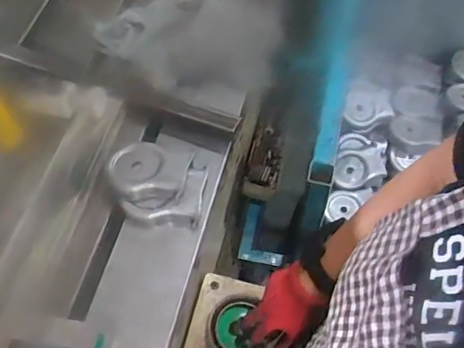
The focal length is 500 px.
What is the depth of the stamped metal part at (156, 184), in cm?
73.7
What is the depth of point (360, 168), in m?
1.207
